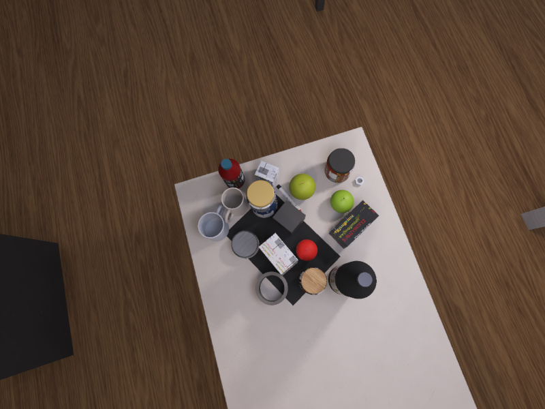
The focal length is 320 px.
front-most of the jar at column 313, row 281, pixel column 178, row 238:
The jar at column 313, row 281.
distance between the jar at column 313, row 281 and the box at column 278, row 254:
0.4 ft.
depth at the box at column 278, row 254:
2.8 ft.
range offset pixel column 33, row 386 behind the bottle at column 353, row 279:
2.8 ft.
